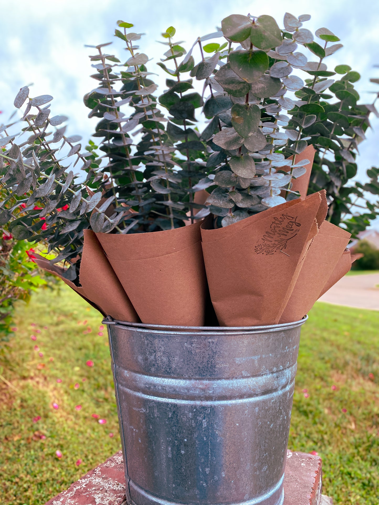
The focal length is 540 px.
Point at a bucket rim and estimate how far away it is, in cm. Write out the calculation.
Location: (203, 328)
Edge pixels: (103, 324), (302, 325)
Apparent span = √((302 - 103)² + (325 - 324)²) = 199 px
Actual span ≈ 29.7 cm
Distance from the camera = focal length · actual span / apparent span = 540 · 29.7 / 199 = 80.6 cm
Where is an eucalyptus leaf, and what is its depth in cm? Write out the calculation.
Location: (248, 64)
Edge pixels: (229, 60), (268, 68)
Apparent span = √((268 - 229)² + (68 - 60)²) = 40 px
Actual span ≈ 4.6 cm
Distance from the camera = focal length · actual span / apparent span = 540 · 4.6 / 40 = 62.1 cm
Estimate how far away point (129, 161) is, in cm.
86.1
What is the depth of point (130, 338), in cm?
84.2
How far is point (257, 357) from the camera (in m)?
0.813
